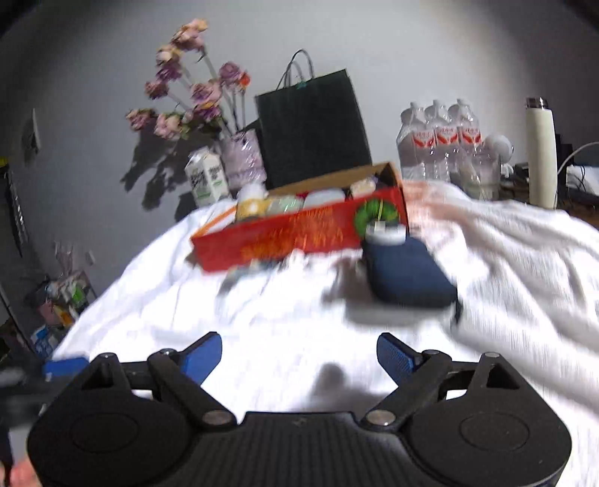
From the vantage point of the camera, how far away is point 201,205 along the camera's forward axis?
2.378 feet

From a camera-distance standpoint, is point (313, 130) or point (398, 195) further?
point (313, 130)

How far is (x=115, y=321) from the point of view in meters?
0.365

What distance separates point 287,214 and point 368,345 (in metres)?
0.211

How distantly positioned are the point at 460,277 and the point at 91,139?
4.892 feet

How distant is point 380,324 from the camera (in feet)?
0.727

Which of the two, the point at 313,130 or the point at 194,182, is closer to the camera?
the point at 313,130

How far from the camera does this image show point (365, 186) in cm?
46.6

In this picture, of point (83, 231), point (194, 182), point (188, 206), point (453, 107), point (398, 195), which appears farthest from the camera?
point (83, 231)

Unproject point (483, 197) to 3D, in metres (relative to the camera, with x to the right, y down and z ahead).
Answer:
(0.309, -0.122, 0.388)

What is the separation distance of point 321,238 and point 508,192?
0.469 meters

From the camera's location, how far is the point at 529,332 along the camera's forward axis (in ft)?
0.462

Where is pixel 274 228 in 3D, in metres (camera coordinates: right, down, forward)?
(-0.036, -0.055, 0.374)

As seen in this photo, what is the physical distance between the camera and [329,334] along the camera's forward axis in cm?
22.8

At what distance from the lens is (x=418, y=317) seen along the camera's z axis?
0.680ft

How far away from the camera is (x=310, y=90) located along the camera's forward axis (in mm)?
568

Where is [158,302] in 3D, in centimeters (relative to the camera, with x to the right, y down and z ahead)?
(-19.0, 4.3, 33.6)

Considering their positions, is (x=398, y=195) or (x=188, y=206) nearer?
(x=398, y=195)

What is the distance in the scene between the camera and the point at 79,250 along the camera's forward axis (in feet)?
4.467

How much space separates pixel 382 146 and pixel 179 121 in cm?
54.2

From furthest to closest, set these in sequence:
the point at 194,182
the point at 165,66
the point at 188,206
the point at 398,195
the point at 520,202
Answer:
the point at 188,206
the point at 194,182
the point at 165,66
the point at 520,202
the point at 398,195

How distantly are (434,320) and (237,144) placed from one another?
2.130 feet

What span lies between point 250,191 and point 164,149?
0.579 metres
